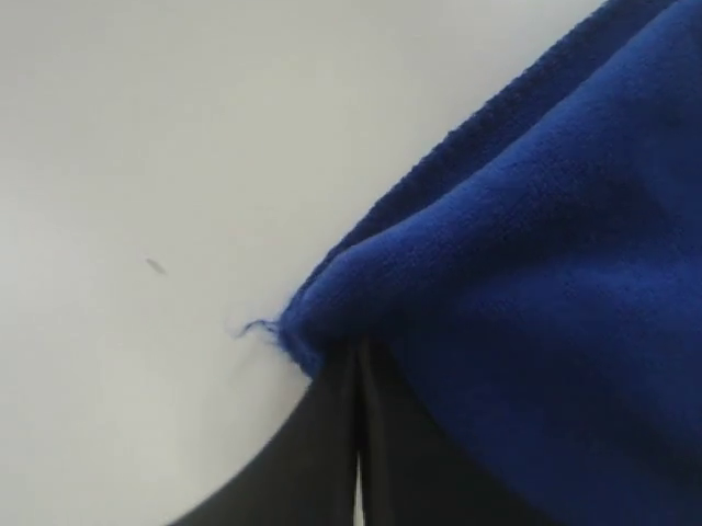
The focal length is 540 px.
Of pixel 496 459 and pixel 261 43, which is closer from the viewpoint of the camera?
pixel 496 459

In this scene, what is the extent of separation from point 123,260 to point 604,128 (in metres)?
0.13

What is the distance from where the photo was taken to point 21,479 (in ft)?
0.49

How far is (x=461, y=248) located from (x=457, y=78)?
5.9 cm

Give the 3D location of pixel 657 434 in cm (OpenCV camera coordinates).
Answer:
(6.9, 4.4, 12.3)

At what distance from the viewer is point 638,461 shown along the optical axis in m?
0.12

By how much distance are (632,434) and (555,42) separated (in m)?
0.10

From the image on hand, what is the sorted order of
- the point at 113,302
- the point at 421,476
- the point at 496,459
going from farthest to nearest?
the point at 113,302 > the point at 496,459 > the point at 421,476

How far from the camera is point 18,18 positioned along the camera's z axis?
17.3cm

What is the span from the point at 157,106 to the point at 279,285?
0.07 meters

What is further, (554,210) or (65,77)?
(65,77)

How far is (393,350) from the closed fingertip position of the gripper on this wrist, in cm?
1.3

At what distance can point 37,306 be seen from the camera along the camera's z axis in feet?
0.51

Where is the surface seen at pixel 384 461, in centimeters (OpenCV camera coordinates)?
(0.5, 3.0, 7.3)

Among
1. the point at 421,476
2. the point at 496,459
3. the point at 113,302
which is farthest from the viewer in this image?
the point at 113,302

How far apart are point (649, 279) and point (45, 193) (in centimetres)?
16.6

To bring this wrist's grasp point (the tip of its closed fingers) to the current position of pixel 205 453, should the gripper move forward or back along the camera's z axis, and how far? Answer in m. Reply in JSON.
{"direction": "forward", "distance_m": 0.026}

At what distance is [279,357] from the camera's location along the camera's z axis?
0.487 ft

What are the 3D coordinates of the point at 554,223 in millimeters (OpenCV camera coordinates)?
(48, -4, 127)

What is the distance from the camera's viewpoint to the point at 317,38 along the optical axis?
0.534ft

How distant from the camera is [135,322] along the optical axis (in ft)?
0.50

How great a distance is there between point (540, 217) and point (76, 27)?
0.494 ft

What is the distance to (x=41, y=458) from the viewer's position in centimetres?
14.9

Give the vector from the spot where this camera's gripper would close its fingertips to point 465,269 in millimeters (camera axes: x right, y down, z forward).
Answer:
(25, -25, 5)

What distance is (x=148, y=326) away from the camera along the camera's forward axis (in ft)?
0.50

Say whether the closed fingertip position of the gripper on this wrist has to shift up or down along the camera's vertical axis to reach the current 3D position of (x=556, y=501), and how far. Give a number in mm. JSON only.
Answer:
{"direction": "down", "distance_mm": 27}

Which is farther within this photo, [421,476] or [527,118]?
[527,118]
